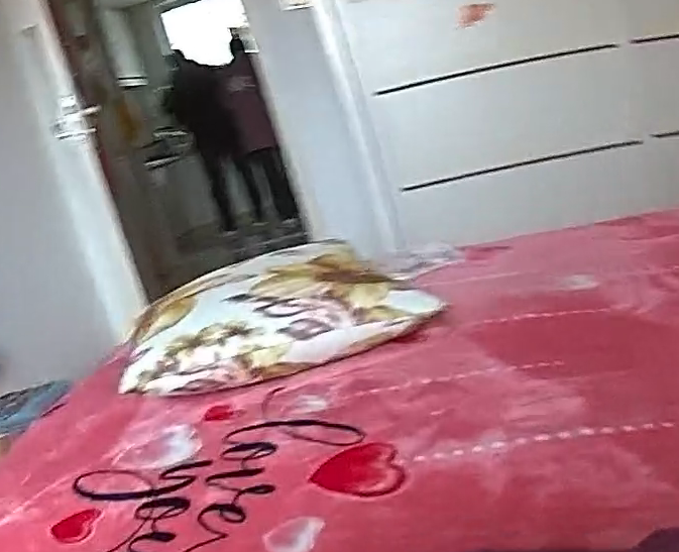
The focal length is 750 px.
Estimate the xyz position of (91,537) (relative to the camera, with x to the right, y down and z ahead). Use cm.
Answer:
(-20.8, 21.5, 58.1)

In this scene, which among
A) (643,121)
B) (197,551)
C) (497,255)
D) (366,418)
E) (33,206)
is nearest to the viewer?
(197,551)

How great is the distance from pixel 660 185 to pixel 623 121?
209 mm

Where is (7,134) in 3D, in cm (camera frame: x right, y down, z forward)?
(-108.2, -51.0, 233.3)

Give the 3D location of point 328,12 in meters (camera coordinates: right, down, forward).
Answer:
(-0.019, -0.754, 2.066)

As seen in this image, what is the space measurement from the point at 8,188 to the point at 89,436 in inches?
68.16

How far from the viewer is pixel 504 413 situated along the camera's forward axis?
61.9cm

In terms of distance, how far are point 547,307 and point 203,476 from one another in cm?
44.8

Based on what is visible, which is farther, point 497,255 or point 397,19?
point 397,19

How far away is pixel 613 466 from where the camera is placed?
1.628ft

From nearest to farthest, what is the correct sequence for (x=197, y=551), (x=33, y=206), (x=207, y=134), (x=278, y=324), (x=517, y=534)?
(x=517, y=534), (x=197, y=551), (x=278, y=324), (x=33, y=206), (x=207, y=134)

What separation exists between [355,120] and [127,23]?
157.7 cm

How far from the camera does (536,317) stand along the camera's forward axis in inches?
33.06

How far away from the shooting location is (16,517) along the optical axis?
25.37 inches

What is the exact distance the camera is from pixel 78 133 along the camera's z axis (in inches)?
92.00

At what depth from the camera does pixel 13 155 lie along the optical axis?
7.676 feet

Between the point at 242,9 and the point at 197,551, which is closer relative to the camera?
the point at 197,551

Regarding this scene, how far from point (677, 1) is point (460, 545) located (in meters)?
1.952

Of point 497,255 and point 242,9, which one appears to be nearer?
point 497,255

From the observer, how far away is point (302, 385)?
2.586 ft

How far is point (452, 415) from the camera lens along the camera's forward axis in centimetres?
63.8

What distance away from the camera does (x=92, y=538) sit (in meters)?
0.574

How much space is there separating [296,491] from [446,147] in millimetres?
1662
